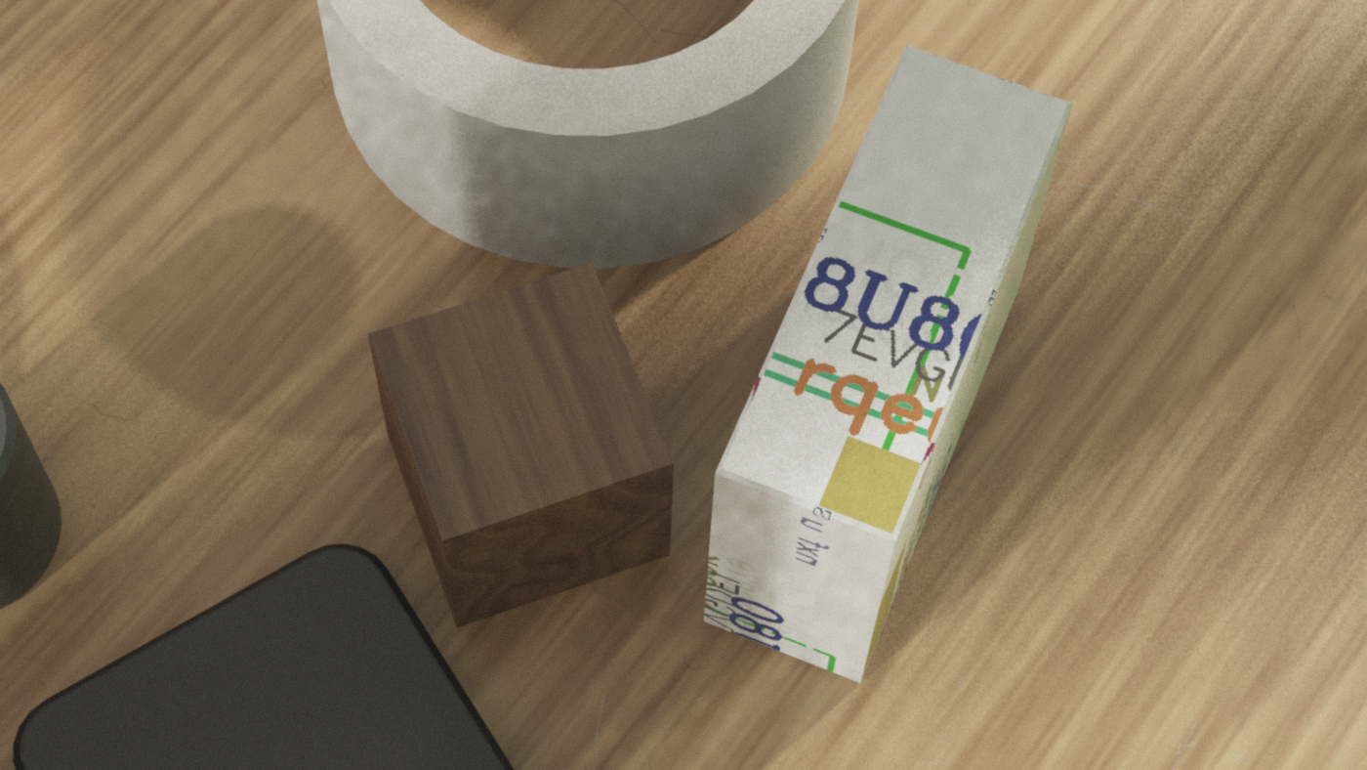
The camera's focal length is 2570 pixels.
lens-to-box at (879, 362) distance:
40.7 cm
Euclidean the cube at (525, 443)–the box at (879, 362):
6.2 cm
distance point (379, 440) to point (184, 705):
6.2 cm
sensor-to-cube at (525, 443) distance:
42.8 cm
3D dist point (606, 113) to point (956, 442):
8.9 cm
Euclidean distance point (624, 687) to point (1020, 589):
7.3 cm
